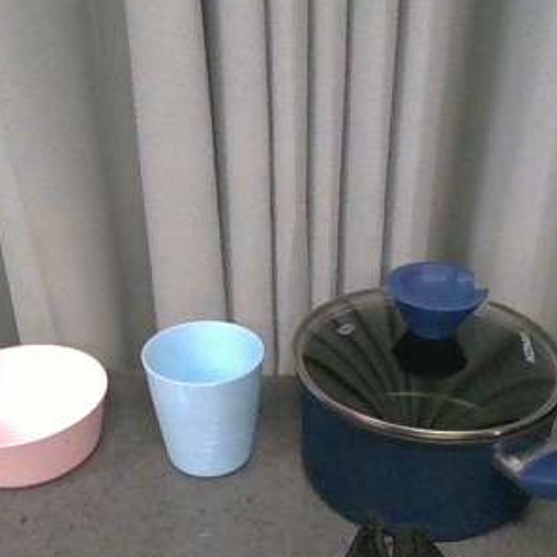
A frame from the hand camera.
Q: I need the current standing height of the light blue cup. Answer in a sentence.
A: Its top is 8.3 centimetres up.
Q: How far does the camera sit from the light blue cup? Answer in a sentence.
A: The camera is 52.1 centimetres from the light blue cup.
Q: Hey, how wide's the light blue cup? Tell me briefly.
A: Looks like 6.4 centimetres.
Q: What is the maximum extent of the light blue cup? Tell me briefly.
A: 10.6 centimetres, roughly.
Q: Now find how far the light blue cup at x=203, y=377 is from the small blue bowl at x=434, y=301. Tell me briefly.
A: Looks like 18.0 centimetres.
